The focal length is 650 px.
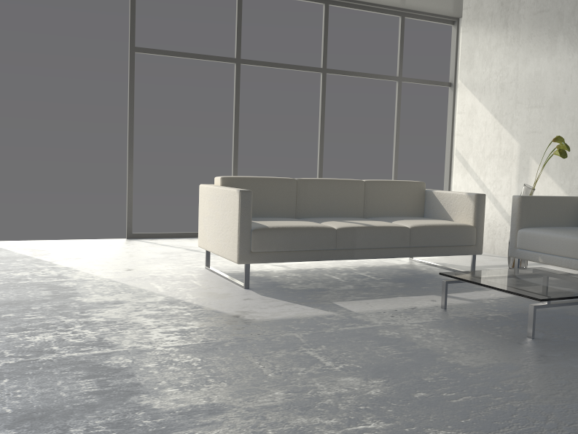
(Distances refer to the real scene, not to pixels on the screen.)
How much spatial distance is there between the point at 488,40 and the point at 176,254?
3.42 metres

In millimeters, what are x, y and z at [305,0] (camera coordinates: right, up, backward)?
(165, 2219, -6616)

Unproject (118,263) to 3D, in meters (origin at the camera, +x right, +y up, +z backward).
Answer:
(-1.22, -0.33, -4.66)

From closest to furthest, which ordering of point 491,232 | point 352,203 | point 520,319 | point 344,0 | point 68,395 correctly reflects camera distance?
point 68,395
point 520,319
point 352,203
point 491,232
point 344,0

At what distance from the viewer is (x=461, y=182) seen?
246 inches

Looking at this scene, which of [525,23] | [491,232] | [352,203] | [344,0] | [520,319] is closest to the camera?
[520,319]

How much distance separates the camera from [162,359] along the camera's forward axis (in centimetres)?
247

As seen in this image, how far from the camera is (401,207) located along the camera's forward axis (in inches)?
197

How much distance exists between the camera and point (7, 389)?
212 centimetres

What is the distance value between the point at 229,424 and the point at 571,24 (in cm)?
451

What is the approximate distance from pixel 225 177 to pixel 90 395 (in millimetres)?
2463

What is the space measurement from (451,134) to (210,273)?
4164 millimetres

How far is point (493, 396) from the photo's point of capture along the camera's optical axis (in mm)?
2158

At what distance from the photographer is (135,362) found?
95.3 inches

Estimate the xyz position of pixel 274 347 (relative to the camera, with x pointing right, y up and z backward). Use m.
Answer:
(-0.06, -0.54, -2.67)

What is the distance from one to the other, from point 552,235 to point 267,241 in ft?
6.14

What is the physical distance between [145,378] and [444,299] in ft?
5.99

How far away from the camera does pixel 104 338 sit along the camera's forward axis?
2.74 metres

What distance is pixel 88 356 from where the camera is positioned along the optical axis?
8.15 feet

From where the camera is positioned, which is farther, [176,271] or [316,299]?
[176,271]

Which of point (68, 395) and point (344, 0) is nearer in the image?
point (68, 395)

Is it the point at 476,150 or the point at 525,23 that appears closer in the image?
the point at 525,23

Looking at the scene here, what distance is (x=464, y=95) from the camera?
620 cm
